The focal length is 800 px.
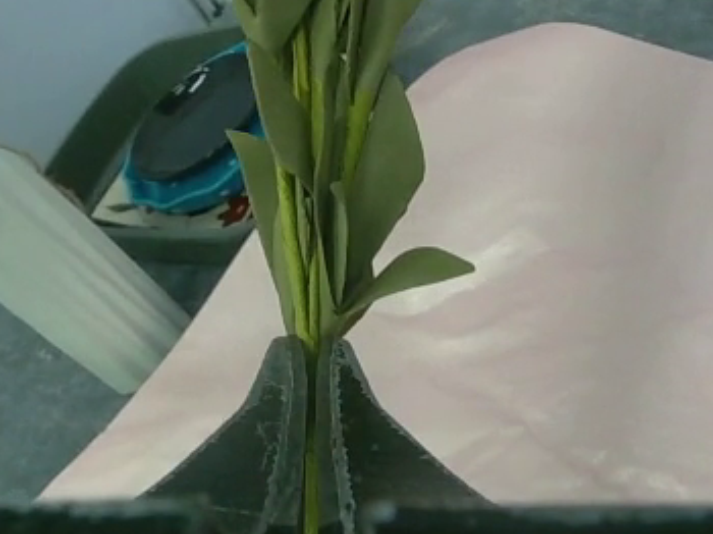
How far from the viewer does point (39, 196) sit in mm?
504

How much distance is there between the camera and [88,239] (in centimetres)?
53.5

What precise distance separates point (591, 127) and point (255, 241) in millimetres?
239

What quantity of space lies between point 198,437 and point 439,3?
1.485ft

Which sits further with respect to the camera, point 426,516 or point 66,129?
point 66,129

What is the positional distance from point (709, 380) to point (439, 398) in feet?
0.485

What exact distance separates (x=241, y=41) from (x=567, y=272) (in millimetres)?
427

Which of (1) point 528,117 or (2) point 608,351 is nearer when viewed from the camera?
(2) point 608,351

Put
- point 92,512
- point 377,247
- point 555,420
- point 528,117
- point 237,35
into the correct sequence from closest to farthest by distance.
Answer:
point 92,512, point 377,247, point 555,420, point 528,117, point 237,35

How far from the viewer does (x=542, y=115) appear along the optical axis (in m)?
0.547

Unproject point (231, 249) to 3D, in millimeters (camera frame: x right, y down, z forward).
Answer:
(-96, -13, 603)

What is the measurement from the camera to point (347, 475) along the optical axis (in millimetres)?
84

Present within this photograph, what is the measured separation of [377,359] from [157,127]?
13.35 inches

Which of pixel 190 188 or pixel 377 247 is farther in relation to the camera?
pixel 190 188

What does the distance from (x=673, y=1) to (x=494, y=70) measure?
14.6cm

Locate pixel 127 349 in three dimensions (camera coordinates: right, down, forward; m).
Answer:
(-0.166, 0.060, 0.572)

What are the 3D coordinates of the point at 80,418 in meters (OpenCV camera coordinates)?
(-0.218, 0.119, 0.620)

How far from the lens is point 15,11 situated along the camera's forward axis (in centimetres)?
82.5

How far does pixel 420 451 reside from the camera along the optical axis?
94 mm

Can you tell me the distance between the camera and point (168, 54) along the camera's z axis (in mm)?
826

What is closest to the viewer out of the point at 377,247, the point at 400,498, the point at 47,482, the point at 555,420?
the point at 400,498

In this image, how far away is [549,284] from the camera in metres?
0.487

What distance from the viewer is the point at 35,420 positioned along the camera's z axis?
64.5 cm
